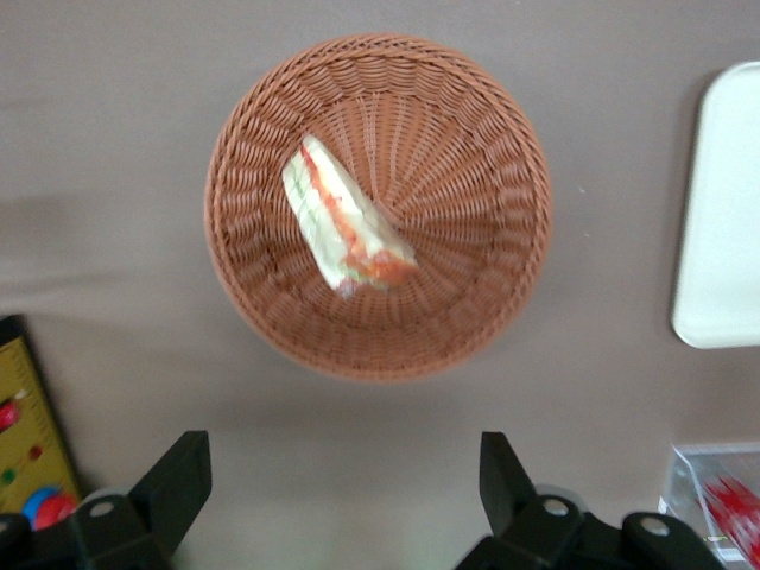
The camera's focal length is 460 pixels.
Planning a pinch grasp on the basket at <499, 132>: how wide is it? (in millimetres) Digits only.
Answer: 288
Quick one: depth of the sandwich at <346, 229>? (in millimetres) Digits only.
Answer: 336
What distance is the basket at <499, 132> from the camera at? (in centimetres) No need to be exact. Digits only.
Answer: 38
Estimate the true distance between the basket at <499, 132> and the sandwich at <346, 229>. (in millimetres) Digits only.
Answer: 155
